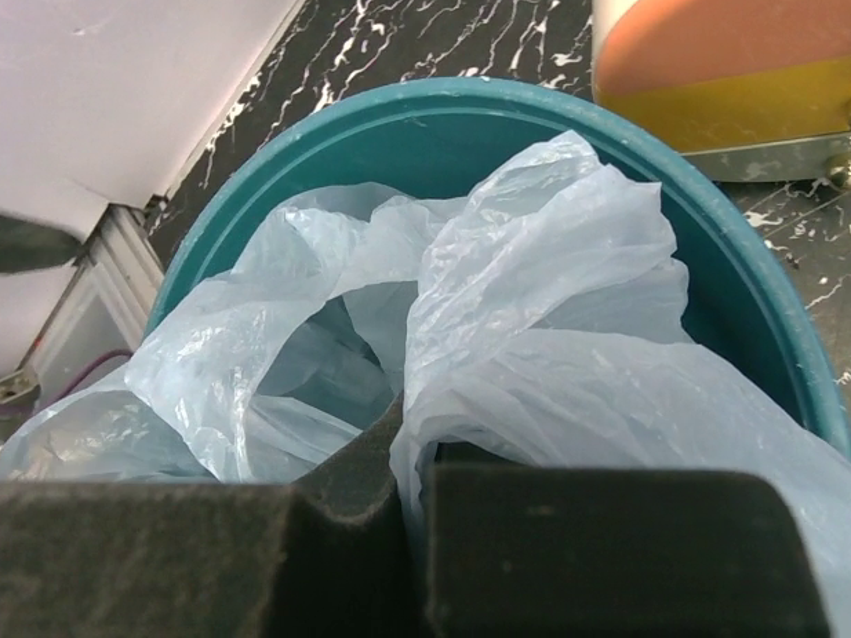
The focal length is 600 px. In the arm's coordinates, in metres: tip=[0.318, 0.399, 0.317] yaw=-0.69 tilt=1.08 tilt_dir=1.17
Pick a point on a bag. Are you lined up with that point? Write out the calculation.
Bag: at (542, 280)
Going straight down, the gripper lands at: (652, 389)
Offset right in the image ≈ 0.037 m, after correcting for the viewing angle (in raw pixels, the point is left of the landing spot)
Offset up in the image ≈ 0.020 m
Image right, in the arm's axes = (cos(yaw), sin(yaw)) = (cos(-0.69), sin(-0.69)) = (0.771, -0.637)
Image up, in the arm's axes = (-sin(yaw), cos(yaw)) = (0.637, 0.771)
Move = offset right * image right + offset up * image up = 0.037 * (0.771, -0.637) + 0.020 * (0.637, 0.771) = (0.041, -0.008) m
New position = tip + move = (0.318, 0.399) + (0.041, -0.008) = (0.359, 0.391) m
Distance to move = sqrt(0.041^2 + (-0.008)^2) = 0.042 m
Lined up (within 0.02 m)? 0.042 >= 0.02, so no
